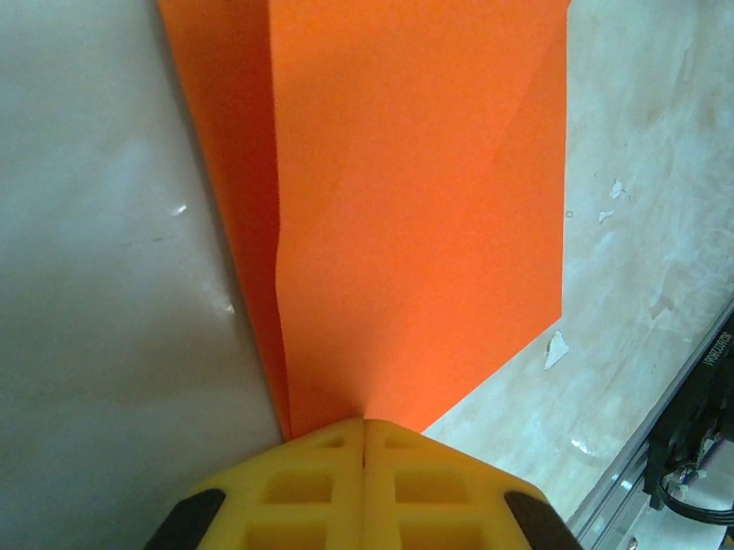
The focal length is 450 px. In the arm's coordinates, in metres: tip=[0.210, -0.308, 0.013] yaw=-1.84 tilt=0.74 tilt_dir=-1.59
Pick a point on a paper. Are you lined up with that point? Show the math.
Paper: at (424, 206)
Where the gripper would land if lowered vertically: (358, 439)
Offset right in the image ~ 0.013 m
Offset up in the image ~ 0.048 m
Image right, in the arm's axes = (cos(yaw), sin(yaw)) = (cos(-1.84), sin(-1.84)) = (-0.266, -0.964)
Image up, in the arm's axes = (-sin(yaw), cos(yaw)) = (0.964, -0.266)
Move = offset right * image right + offset up * image up = 0.013 * (-0.266, -0.964) + 0.048 * (0.964, -0.266) = (0.043, -0.025) m
Goal = tip + move = (0.210, -0.308) + (0.043, -0.025) = (0.253, -0.333) m
Length of the move = sqrt(0.043**2 + (-0.025)**2) = 0.050 m
Lined up (within 0.02 m)? 0.050 >= 0.02, so no
